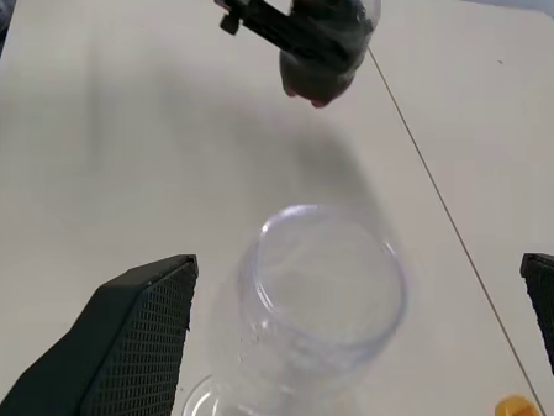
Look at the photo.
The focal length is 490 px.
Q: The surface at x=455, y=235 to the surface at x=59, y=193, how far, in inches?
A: 12.6 in or so.
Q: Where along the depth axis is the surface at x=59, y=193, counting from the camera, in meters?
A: I'd say 0.365 m.
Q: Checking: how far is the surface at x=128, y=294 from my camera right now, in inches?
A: It's about 3.0 in away.
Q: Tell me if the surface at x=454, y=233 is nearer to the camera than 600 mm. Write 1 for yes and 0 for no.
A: 1
